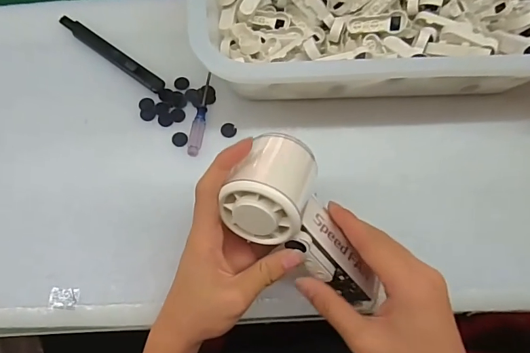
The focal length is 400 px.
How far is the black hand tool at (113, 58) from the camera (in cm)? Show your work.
Opposite edges: (60, 18), (163, 89)
Physical size parallel to the image plane: about 12.8 cm
Apparent size = sqrt((163 - 60)^2 + (89 - 18)^2) = 125 px
Distance = focal length * physical size / apparent size = 400 * 12.8 / 125 = 41.0 cm
